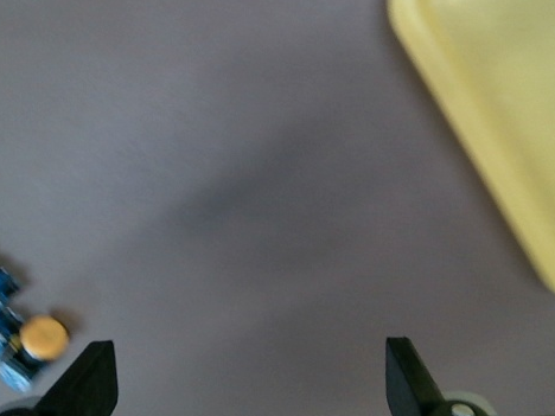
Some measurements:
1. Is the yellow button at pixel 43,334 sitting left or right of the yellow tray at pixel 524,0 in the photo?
Left.
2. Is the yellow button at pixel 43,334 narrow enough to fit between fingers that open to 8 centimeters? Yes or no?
Yes.
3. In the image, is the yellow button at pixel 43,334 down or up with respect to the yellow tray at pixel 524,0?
Down.
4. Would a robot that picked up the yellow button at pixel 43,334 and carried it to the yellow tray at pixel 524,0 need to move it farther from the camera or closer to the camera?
Closer.
